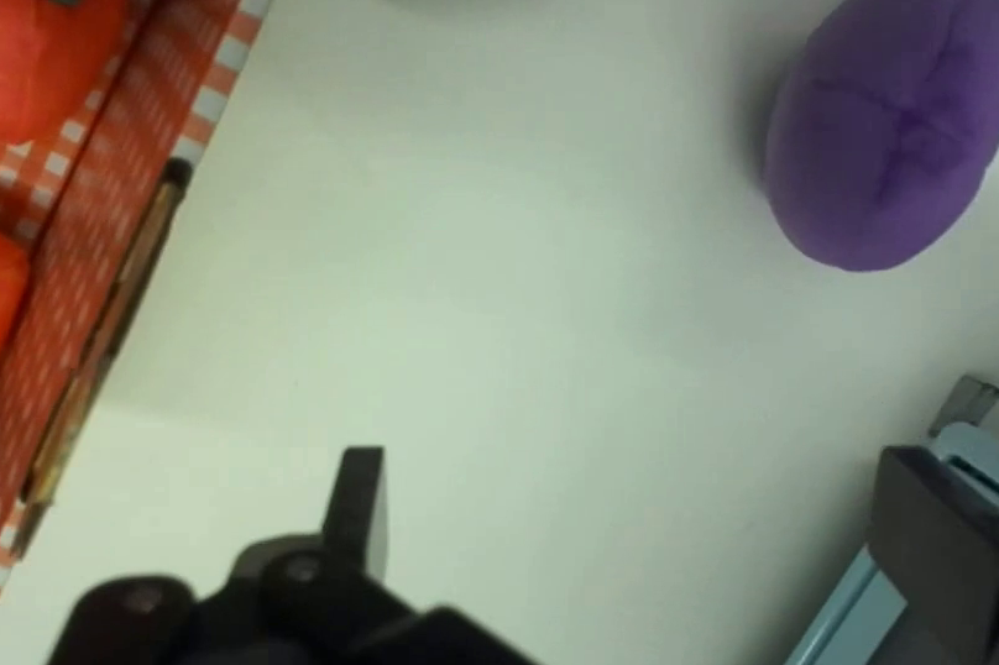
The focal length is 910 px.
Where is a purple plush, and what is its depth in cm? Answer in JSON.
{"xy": [898, 118], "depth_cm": 23.6}
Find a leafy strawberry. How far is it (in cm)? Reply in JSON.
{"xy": [8, 74], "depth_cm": 20.4}
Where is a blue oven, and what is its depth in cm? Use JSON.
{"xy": [854, 623], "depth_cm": 33.6}
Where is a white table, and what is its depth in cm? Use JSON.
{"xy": [470, 284], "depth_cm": 28.9}
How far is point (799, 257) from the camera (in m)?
0.303
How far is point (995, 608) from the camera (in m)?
0.124
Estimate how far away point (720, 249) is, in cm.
29.7
